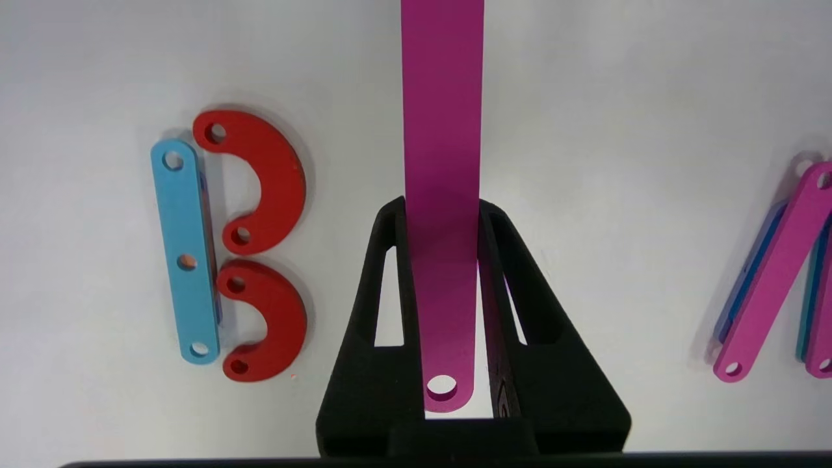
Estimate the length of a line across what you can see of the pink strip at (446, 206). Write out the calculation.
True size ≈ 2.0 cm
Edge pixels: (405, 206), (478, 206)
Size in the image = 478 - 405 = 73 px
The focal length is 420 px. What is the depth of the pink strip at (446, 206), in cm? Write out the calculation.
Depth = focal length × true size / size in the image = 420 × 2.0 / 73 = 11.5 cm
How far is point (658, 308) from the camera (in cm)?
23.8
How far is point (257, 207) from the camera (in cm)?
20.4
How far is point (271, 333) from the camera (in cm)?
22.7
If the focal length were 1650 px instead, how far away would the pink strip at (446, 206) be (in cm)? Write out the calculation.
Depth = focal length × true size / size in the image = 1650 × 2.0 / 73 = 45.2 cm
